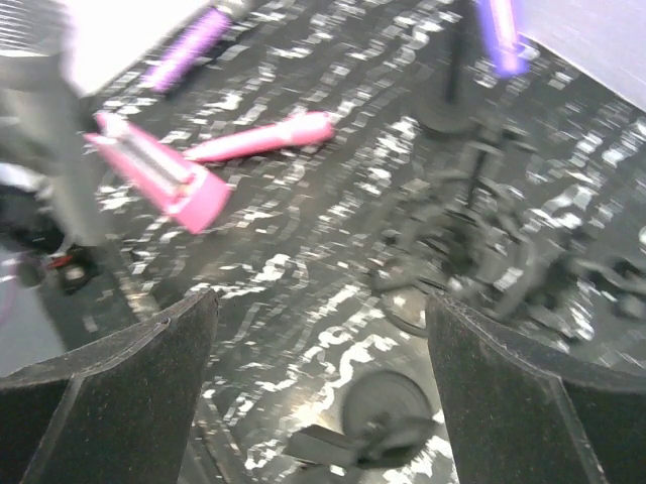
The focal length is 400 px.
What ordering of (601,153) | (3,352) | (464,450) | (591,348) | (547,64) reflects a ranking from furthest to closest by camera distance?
(3,352)
(547,64)
(601,153)
(591,348)
(464,450)

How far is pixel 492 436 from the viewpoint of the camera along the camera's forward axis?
9.0 cm

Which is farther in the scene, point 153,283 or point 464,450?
point 153,283

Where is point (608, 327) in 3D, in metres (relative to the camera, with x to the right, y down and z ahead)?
(0.334, 0.095, 0.459)

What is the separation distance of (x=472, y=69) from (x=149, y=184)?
0.505 meters

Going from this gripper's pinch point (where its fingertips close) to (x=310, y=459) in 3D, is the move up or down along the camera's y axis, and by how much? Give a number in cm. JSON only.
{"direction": "down", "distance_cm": 8.8}

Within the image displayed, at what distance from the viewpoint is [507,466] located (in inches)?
3.24

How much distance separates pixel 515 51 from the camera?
1.120ft

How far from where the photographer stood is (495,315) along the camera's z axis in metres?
0.484

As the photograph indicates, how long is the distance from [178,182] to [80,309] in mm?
271

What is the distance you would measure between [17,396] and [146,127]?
74.9 cm

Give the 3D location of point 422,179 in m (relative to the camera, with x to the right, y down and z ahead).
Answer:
(0.142, -0.095, 0.568)

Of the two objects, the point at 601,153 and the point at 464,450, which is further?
the point at 601,153

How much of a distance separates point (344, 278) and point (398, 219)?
112 millimetres

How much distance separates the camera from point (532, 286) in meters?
0.479

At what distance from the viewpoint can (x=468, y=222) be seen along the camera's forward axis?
1.568 feet

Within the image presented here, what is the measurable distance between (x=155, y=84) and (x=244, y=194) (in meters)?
0.282

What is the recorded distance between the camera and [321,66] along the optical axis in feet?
2.191

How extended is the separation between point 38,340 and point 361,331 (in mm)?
511

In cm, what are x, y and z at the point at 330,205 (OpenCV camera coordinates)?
(1.0, -6.0, 58.3)

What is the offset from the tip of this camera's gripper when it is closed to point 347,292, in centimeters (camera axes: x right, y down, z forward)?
(3.4, 4.4, 38.8)

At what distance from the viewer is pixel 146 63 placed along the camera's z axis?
2.494 feet

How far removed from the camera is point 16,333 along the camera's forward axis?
63.1 cm

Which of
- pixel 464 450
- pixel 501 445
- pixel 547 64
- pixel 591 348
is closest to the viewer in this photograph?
pixel 501 445

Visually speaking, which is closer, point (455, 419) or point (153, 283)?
point (455, 419)

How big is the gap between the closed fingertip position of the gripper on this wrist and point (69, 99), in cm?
17.1

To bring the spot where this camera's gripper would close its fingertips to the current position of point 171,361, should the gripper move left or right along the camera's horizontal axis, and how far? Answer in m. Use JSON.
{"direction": "left", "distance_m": 0.039}
